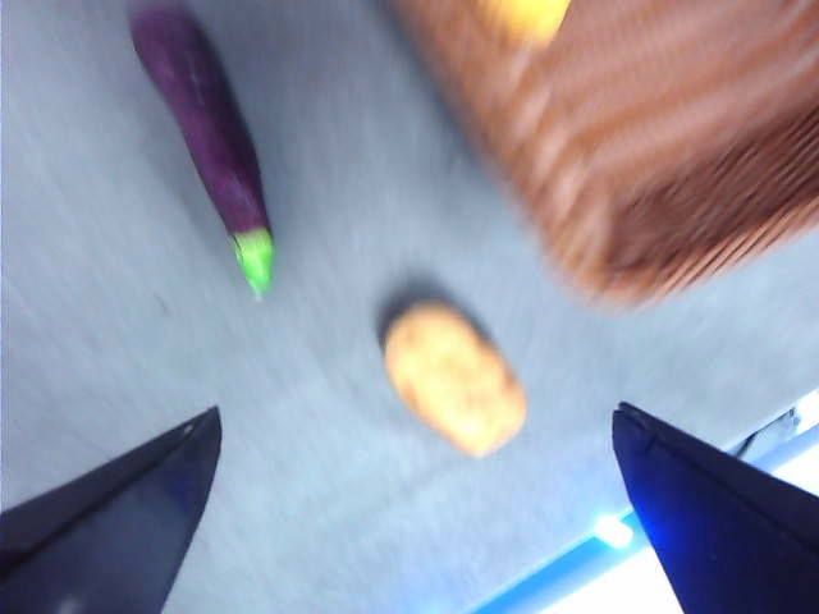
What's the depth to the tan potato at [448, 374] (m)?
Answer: about 0.305 metres
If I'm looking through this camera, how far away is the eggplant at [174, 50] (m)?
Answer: about 0.308 metres
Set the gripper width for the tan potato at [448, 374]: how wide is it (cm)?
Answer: about 5.4 centimetres
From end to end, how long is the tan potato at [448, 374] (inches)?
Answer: about 3.5 inches
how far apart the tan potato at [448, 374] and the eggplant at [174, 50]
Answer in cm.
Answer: about 22.4 centimetres
